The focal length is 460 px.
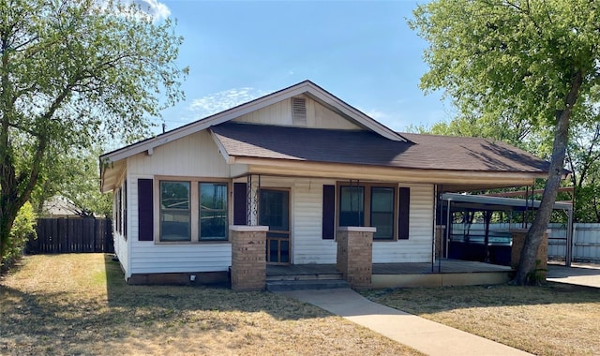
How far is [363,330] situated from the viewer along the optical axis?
6.43 metres

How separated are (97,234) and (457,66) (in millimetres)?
15880

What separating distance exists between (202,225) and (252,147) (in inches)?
98.6

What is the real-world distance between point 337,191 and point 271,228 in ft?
6.34

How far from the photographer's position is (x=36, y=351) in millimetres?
5238

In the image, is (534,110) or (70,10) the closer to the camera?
(70,10)

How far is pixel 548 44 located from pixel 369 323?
788 cm

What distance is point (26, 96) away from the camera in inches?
357

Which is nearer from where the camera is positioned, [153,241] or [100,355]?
[100,355]

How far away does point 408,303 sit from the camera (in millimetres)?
8516

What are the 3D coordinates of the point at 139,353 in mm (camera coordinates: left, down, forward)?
(1822, 1992, 5203)

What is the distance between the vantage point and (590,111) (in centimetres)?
1233

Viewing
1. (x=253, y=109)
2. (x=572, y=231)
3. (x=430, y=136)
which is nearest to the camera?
(x=253, y=109)

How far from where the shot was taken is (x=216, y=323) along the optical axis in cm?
668

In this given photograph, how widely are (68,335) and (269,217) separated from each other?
6.05 meters

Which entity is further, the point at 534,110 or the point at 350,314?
the point at 534,110

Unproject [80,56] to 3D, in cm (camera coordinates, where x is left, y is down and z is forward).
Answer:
(427, -236, 891)

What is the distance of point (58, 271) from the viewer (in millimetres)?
12758

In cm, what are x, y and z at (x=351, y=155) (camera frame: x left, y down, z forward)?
(-112, -51, 1011)

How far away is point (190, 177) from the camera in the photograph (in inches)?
411

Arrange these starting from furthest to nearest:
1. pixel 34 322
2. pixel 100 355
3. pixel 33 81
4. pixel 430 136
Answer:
pixel 430 136 → pixel 33 81 → pixel 34 322 → pixel 100 355

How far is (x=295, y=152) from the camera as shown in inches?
377

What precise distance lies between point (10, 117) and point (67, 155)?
1.59 metres
